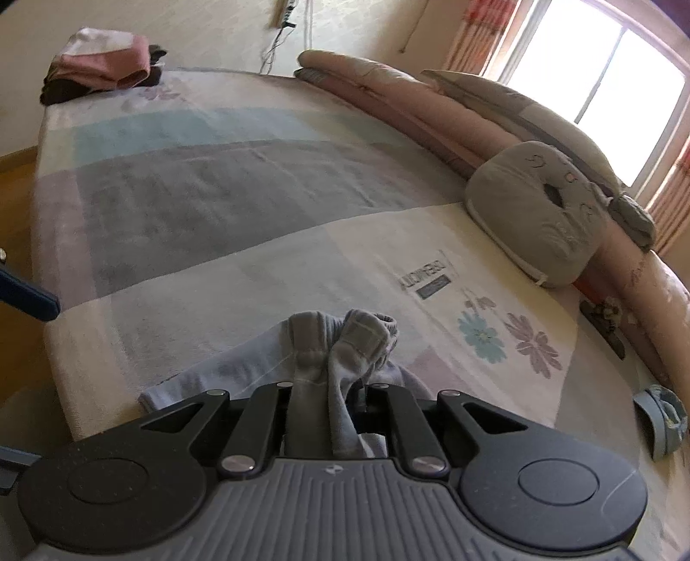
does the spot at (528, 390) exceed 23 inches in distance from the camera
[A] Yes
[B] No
B
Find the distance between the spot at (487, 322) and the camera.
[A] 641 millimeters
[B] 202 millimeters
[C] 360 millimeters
C
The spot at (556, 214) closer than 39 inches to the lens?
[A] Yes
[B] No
A
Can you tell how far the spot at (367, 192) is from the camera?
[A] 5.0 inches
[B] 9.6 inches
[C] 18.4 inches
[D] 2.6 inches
C
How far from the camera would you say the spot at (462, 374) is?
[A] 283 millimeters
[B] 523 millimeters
A
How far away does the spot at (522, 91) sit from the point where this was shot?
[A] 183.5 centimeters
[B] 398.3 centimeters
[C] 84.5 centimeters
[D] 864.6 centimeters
A
